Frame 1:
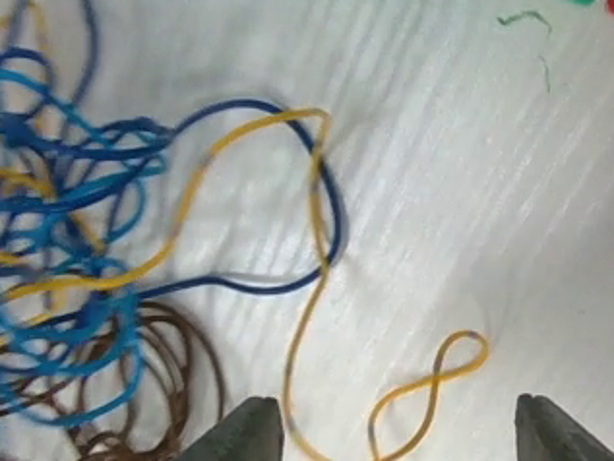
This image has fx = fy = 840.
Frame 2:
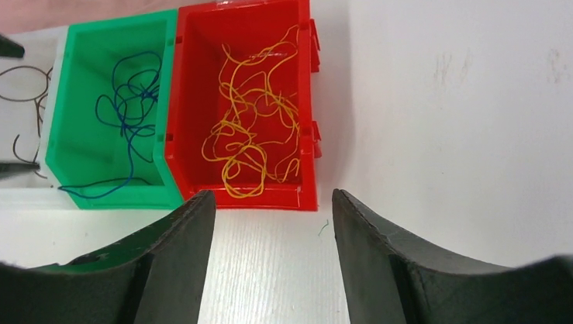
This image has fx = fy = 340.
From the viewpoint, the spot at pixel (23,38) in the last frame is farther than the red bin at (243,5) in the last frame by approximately 4.8 cm.
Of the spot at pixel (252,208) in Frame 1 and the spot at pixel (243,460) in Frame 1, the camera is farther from the spot at pixel (252,208) in Frame 1.
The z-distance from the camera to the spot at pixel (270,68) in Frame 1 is 19.5 cm.
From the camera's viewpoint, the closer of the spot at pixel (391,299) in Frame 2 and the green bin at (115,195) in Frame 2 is the spot at pixel (391,299) in Frame 2.
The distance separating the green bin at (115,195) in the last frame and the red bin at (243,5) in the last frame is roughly 21.1 cm.
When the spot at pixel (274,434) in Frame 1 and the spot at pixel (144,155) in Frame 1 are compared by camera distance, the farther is the spot at pixel (144,155) in Frame 1.
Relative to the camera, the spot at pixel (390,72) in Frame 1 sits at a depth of 18.6 cm.
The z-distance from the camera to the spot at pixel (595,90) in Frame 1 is 17.1 cm.
